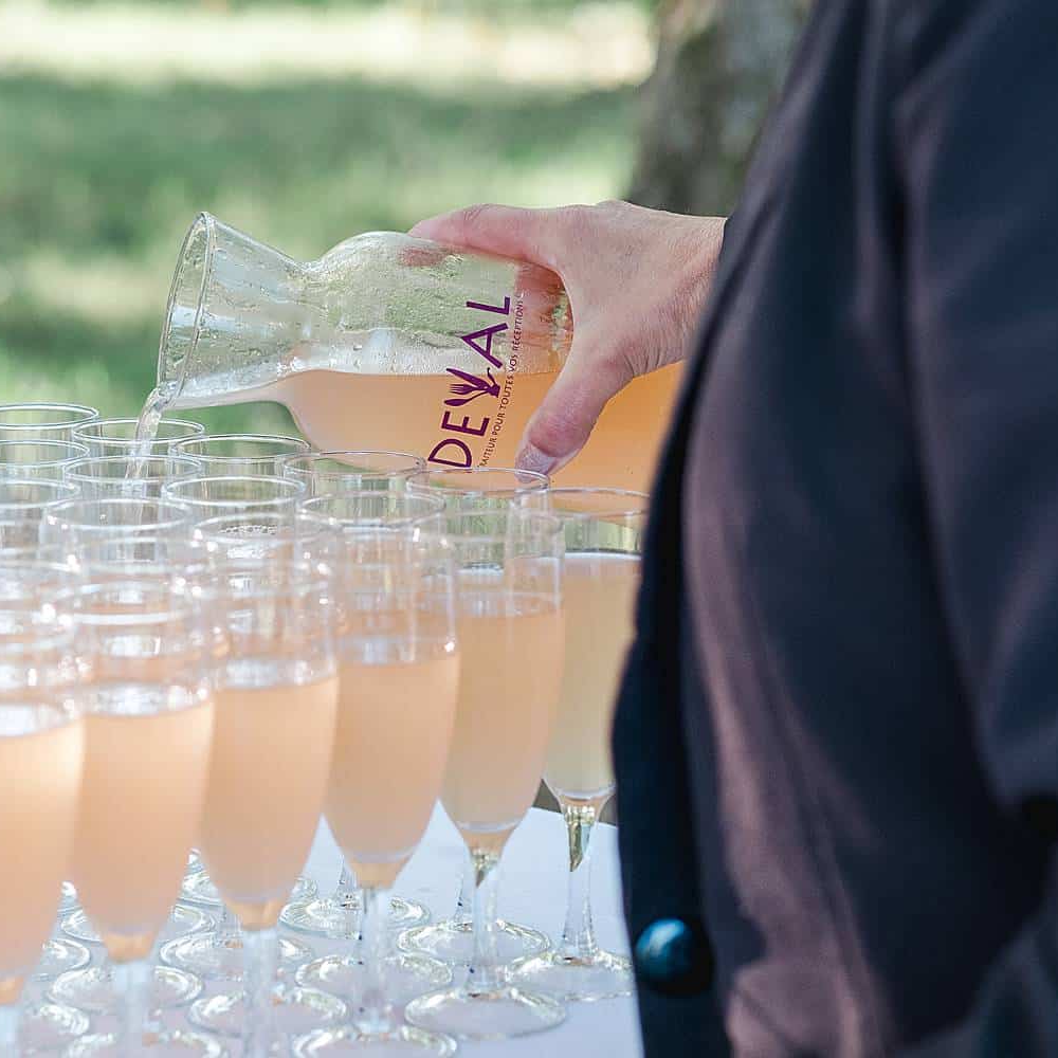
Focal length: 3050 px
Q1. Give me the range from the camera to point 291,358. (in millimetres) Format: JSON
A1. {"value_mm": 1182}

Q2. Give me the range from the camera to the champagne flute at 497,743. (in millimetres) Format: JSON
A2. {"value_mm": 1010}

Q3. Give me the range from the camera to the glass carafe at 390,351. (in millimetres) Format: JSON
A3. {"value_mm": 1171}

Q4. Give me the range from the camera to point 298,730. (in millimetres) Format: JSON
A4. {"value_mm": 927}

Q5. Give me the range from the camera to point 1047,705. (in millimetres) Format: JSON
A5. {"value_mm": 746}

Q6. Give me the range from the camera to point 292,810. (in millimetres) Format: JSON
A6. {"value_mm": 930}

